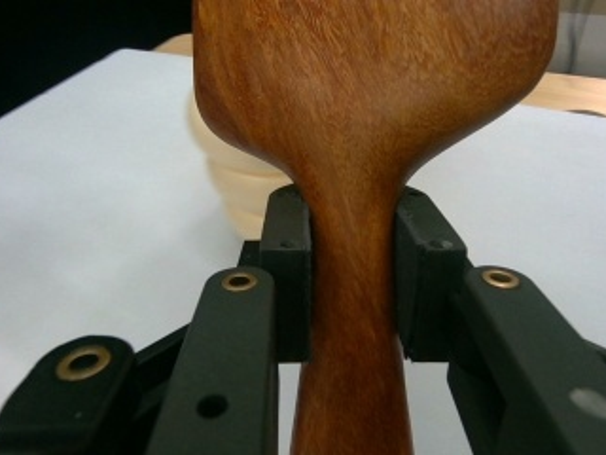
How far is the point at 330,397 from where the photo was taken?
0.267 ft

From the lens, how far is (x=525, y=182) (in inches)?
10.88

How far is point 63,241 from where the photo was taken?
30.6cm

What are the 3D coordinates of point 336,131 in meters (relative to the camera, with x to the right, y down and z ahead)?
(0.007, -0.019, 0.083)

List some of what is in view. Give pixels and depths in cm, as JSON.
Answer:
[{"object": "cup", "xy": [222, 175], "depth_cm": 22.4}, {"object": "brush handle", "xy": [351, 285], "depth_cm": 8.5}]

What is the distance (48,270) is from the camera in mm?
288

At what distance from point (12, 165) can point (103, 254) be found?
0.603 feet

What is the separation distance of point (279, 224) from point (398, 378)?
0.039m

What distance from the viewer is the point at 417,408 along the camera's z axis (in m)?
0.189

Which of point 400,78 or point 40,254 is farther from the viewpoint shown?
point 40,254

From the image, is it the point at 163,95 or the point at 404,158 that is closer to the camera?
the point at 404,158

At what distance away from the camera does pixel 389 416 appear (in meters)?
0.081

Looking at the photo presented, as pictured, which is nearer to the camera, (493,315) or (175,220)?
(493,315)

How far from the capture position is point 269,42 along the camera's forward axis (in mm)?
81

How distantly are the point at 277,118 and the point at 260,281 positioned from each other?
34mm

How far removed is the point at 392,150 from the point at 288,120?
0.073 ft

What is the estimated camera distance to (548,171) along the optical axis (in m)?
0.280

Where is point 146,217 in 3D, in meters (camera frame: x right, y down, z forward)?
(-0.116, -0.008, 0.311)
